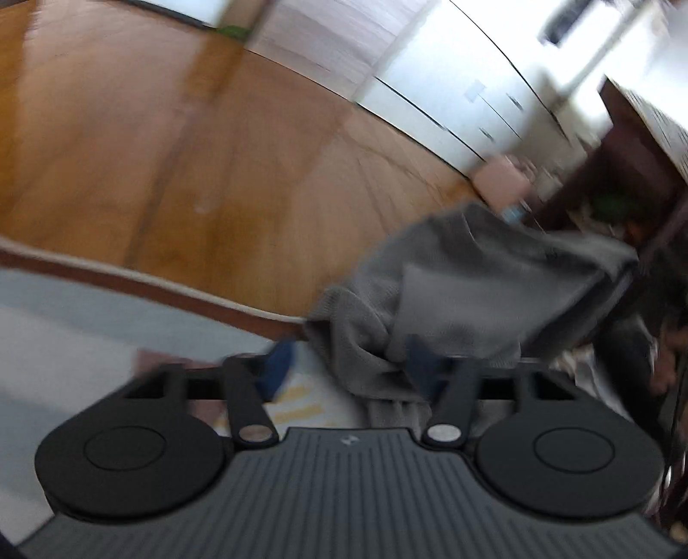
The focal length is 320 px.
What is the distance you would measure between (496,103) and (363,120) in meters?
0.650

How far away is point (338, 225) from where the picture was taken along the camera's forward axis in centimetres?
43.0

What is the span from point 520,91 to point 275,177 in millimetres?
1230

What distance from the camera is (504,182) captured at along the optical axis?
1.203m

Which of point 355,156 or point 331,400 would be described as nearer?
point 331,400

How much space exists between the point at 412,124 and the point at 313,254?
1.026 metres

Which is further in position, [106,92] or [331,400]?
[106,92]

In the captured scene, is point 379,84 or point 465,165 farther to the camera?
point 465,165

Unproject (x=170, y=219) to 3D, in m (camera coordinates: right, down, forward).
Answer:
(-0.174, -0.059, 0.270)

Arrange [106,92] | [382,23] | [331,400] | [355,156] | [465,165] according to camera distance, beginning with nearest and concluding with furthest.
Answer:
1. [331,400]
2. [106,92]
3. [355,156]
4. [382,23]
5. [465,165]

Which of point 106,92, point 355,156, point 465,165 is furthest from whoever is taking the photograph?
point 465,165

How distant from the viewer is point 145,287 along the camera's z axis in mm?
207

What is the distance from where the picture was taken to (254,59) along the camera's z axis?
0.767m

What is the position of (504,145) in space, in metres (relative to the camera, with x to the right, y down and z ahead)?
(0.718, -0.624, 1.257)

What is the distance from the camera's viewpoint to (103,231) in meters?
0.214

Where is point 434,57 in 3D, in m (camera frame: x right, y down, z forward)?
(0.311, -0.812, 0.929)

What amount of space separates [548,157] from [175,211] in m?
1.680

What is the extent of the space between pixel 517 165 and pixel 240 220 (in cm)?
131.8

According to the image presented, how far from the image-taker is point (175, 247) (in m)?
0.256

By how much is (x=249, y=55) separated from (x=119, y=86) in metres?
0.598

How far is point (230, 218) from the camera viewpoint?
0.320 metres

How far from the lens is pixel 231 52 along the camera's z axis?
2.337ft

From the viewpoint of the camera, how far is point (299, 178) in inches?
17.92
